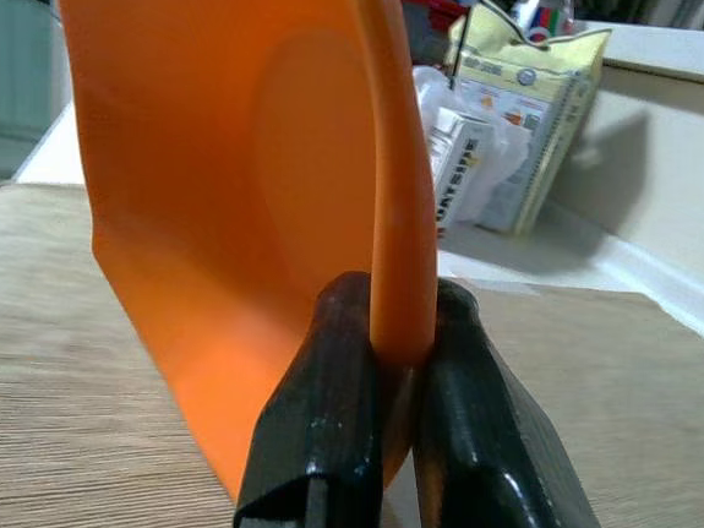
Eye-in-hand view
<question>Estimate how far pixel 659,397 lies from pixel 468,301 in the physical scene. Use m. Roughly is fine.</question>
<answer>Around 0.30m.</answer>
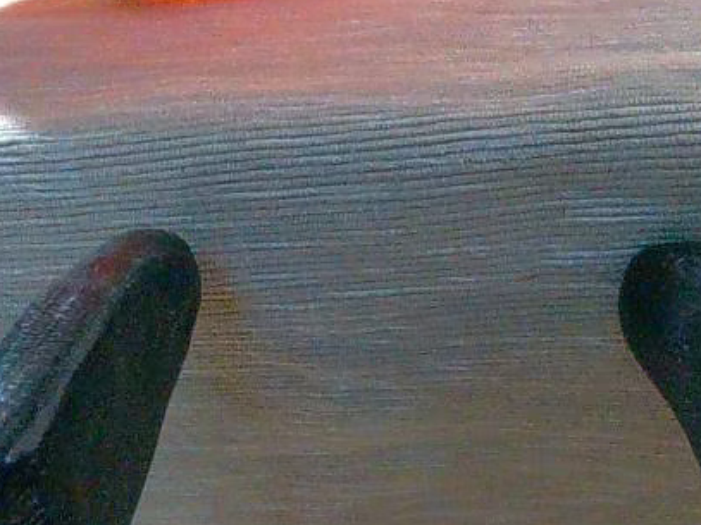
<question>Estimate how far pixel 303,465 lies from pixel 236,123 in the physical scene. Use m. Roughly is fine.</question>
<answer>Around 0.07m.</answer>
